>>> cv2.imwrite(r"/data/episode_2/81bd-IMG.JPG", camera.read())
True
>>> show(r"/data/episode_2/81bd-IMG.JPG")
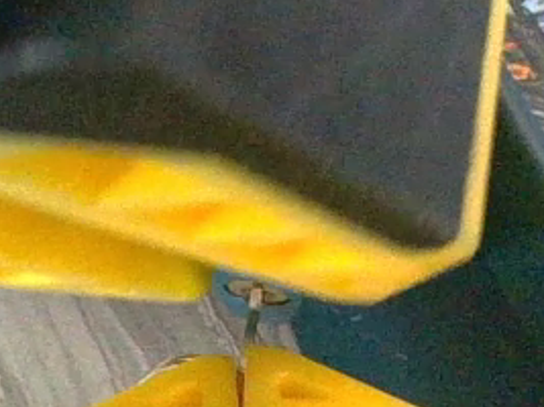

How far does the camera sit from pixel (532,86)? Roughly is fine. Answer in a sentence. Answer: Pixel (532,86) is at a depth of 9 cm.
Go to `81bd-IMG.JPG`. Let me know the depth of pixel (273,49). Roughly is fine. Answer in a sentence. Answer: The estimated depth of pixel (273,49) from the camera is 4 cm.
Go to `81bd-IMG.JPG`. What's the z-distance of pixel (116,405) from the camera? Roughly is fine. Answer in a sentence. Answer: The distance from the camera to pixel (116,405) is 8 cm.
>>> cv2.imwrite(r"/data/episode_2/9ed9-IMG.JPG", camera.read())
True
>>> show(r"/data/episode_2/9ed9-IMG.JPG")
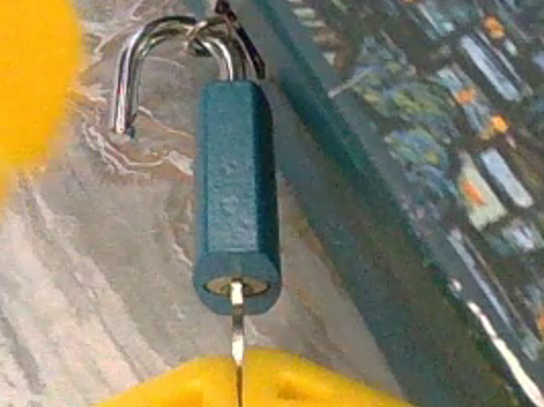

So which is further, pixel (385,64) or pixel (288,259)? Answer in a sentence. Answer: Checking pixel (385,64) against pixel (288,259), the farther from the camera turns out to be pixel (288,259).
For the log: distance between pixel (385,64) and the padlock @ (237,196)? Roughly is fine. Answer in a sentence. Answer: Going straight from pixel (385,64) to the padlock @ (237,196) covers 3 cm.
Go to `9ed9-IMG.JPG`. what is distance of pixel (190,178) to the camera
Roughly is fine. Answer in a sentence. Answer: Pixel (190,178) sits 17 cm from the camera.
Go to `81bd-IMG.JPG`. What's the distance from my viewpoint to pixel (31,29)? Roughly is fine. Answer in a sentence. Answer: The camera sees pixel (31,29) at a depth of 3 cm.
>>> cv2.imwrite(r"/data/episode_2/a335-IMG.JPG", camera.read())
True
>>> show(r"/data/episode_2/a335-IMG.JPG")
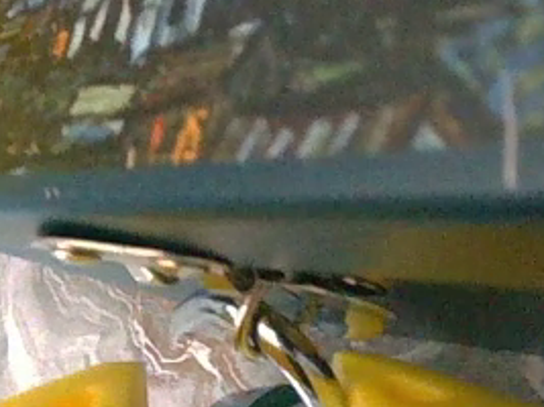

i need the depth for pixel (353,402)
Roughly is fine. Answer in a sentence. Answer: Along the camera's viewing axis, pixel (353,402) is 8 cm out.
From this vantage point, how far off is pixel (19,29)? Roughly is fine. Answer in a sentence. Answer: Pixel (19,29) lies at roughly 8 cm from the camera.
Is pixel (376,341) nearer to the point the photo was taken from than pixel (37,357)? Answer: yes
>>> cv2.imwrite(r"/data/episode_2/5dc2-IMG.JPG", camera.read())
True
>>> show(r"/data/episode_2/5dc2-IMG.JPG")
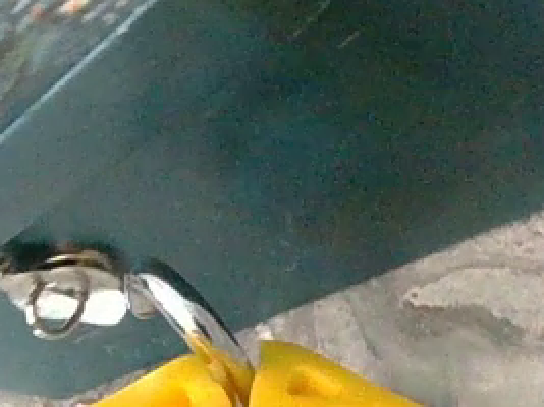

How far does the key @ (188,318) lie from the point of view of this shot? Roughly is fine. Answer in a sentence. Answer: The distance between the camera and the key @ (188,318) comes out to 9 cm.
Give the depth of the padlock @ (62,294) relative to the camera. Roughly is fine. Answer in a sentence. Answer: The padlock @ (62,294) appears at a camera distance of 12 cm.
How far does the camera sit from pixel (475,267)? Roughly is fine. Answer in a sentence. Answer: In camera coordinates, pixel (475,267) has a depth of 13 cm.
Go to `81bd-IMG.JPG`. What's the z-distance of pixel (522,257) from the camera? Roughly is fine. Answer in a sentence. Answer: The z-distance from the camera to pixel (522,257) is 9 cm.
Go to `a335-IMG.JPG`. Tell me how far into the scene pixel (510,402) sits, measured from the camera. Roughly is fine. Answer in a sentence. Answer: The z-distance from the camera to pixel (510,402) is 8 cm.
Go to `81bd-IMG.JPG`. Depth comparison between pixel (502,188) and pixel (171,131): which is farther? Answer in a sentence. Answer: Of the pair pixel (502,188) and pixel (171,131), the one farther out is pixel (502,188).
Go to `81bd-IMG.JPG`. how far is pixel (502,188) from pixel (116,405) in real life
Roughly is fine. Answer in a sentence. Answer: The segment joining pixel (116,405) and pixel (502,188) has a length of 5 cm.
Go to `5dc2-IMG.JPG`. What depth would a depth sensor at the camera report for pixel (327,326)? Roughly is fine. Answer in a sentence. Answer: The estimated depth of pixel (327,326) from the camera is 15 cm.
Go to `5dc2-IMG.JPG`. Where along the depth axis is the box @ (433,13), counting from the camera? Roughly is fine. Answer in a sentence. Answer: The image puts the box @ (433,13) at a depth of 8 cm.
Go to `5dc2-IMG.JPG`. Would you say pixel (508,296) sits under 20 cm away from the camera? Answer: yes
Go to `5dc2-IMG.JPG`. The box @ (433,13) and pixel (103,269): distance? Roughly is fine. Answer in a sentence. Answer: The distance of the box @ (433,13) from pixel (103,269) is about 7 cm.
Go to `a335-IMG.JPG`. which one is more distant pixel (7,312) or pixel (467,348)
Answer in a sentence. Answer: Seen from the camera, of pixel (7,312) and pixel (467,348) the further one is pixel (7,312).
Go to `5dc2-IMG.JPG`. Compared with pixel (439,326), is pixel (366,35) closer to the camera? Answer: yes
